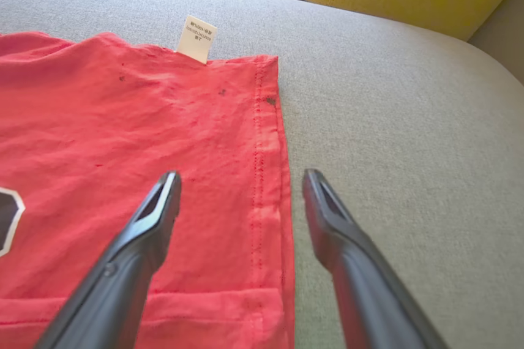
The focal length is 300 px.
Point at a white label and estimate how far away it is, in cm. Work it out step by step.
Position in the image: (198, 34)
Edge pixels: (190, 57), (202, 21)
Size in the image = sqrt((202 - 190)^2 + (57 - 21)^2) = 38 px
Physical size: about 3.0 cm
Depth = focal length * physical size / size in the image = 300 * 3.0 / 38 = 23.7 cm
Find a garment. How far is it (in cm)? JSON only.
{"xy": [18, 132], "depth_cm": 17.8}
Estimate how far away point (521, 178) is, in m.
0.251
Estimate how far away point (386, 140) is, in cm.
24.1
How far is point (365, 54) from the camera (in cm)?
31.8
